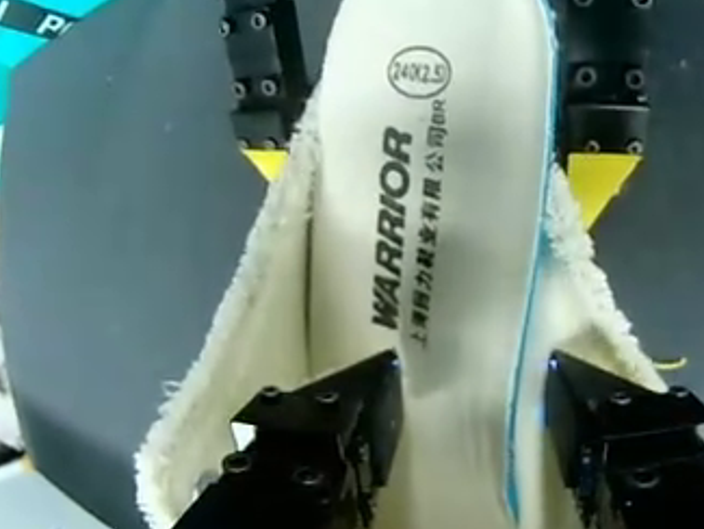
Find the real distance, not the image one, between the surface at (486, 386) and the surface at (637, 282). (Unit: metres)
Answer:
0.065 m.
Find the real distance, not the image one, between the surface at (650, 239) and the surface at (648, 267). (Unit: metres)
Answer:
0.009 m.
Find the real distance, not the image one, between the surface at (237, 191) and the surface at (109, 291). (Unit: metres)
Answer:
0.119 m.
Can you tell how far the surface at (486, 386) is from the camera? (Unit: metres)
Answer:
0.110 m.
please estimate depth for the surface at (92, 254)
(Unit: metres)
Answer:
0.254 m.
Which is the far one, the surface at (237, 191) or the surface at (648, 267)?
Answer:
The surface at (237, 191).
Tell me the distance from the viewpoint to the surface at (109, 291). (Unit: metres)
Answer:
0.246 m.
